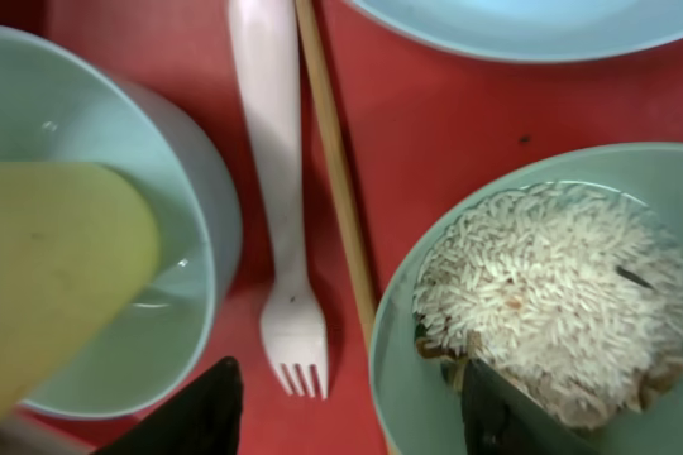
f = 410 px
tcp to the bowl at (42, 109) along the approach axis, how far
7.3 cm.
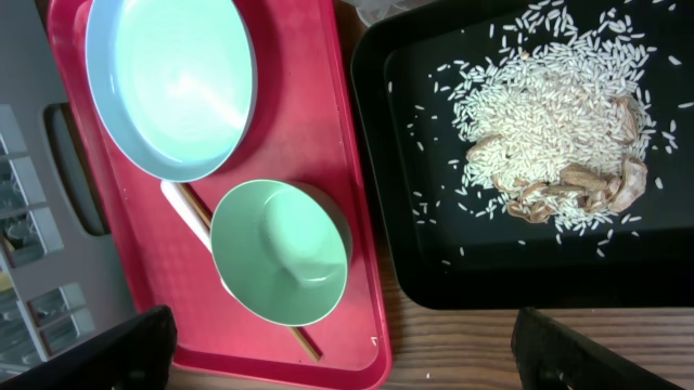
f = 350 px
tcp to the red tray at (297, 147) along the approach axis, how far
20.6 cm.
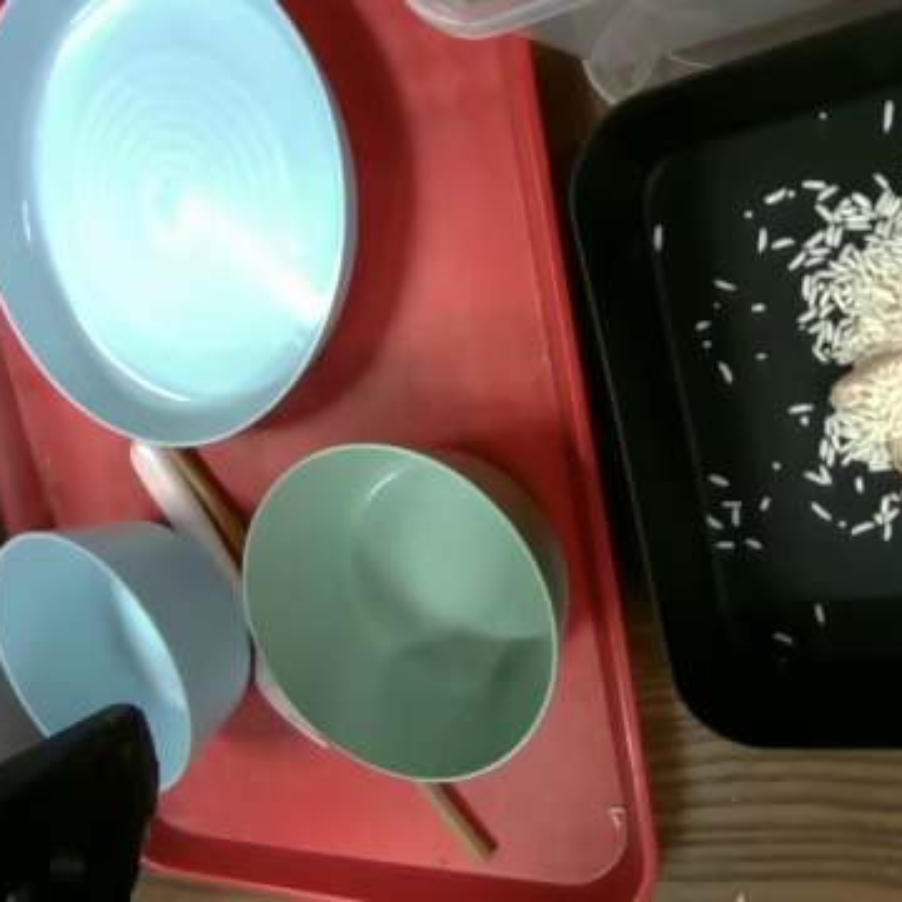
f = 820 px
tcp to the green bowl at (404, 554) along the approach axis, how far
19.6 cm.
